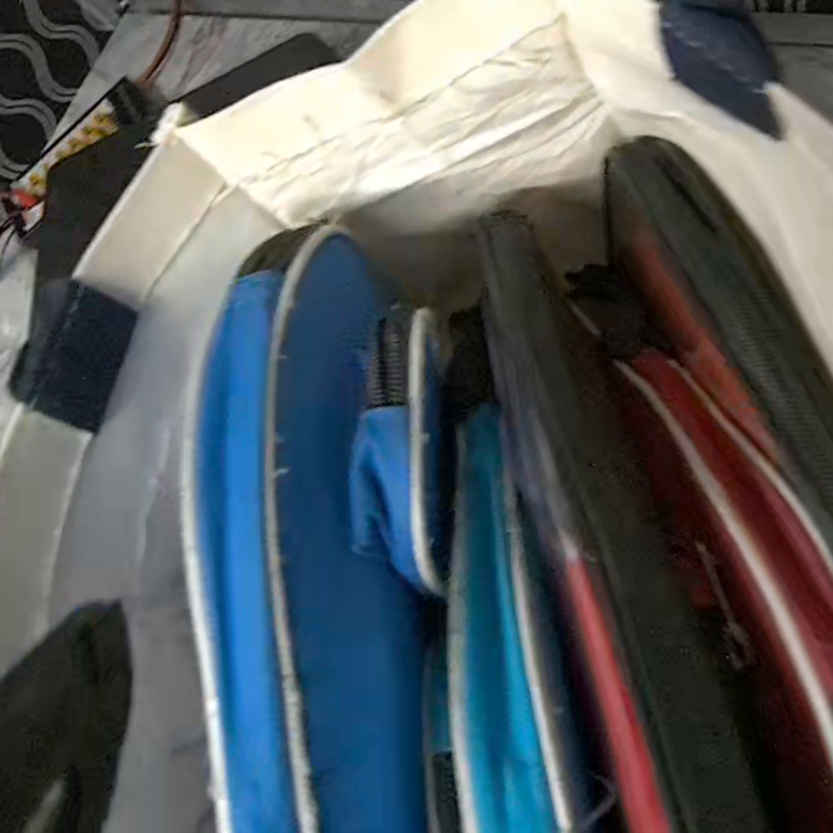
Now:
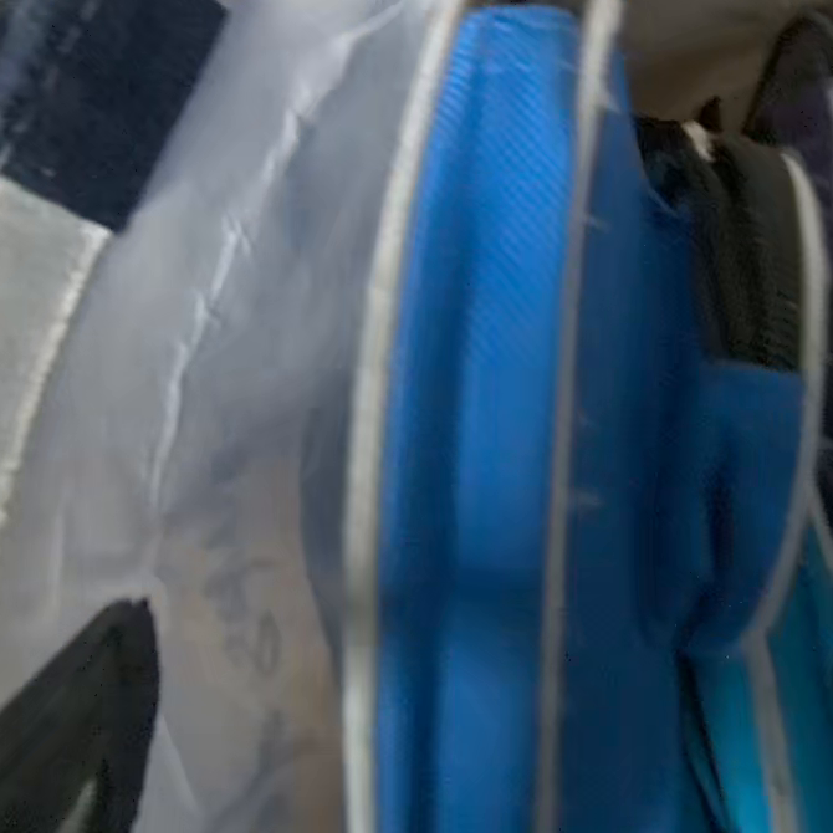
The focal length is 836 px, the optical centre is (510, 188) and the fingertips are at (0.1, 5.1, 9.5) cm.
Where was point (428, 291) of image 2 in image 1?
[219, 416]
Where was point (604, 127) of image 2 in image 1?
[290, 316]
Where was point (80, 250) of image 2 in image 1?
[77, 446]
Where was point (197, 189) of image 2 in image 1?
[140, 408]
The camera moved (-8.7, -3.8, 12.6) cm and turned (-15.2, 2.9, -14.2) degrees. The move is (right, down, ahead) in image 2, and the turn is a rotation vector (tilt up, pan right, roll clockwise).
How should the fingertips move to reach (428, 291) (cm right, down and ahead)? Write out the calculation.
In image 1: (219, 416)
Lens distortion: small
Without the rotation = (219, 416) rotated by (15.2, -2.9, 14.2) degrees = (159, 111)
Disparity in x = 159 − 428 = -269 px
Pixels from centre = 159 − 510 = -351 px
Depth = (focal length × move right − pixels from centre × move ahead) / disparity = (836 × (-8.7) − (-351) × 12.6) / (-269) = (-7273.2 − (-4422.6)) / (-269) = -2850.6 / (-269) = 10.6 cm
Right of the camera = (x − centre x) × depth / focal length = (428 − 510) × 10.6 / 836 = -1.0 cm
Down from the camera = (y − centre y) × depth / focal length = (291 − 188) × 10.6 / 836 = 1.3 cm
From the fingertips = (right, down, depth) − fingertips = (-1.0, 1.3, 10.6) − (0.1, 5.1, 9.5) = (-1.1, -3.8, 1.1) cm
Is that point where the fingertips would close? no
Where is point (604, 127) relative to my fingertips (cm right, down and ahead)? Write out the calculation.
In image 1: (290, 316)
Lens distortion: small
Without the rotation = (290, 316) rotated by (15.2, -2.9, 14.2) degrees = (246, 31)
Disparity in x = 246 − 604 = -358 px
Pixels from centre = 246 − 510 = -264 px
Depth = (focal length × move right − pixels from centre × move ahead) / disparity = (836 × (-8.7) − (-264) × 12.6) / (-358) = (-7273.2 − (-3326.4)) / (-358) = -3946.8 / (-358) = 11.0 cm
Right of the camera = (x − centre x) × depth / focal length = (604 − 510) × 11.0 / 836 = 1.2 cm
Down from the camera = (y − centre y) × depth / focal length = (127 − 188) × 11.0 / 836 = -0.8 cm
From the fingertips = (right, down, depth) − fingertips = (1.2, -0.8, 11.0) − (0.1, 5.1, 9.5) = (1.1, -5.9, 1.5) cm
Is that point where the fingertips would close? no
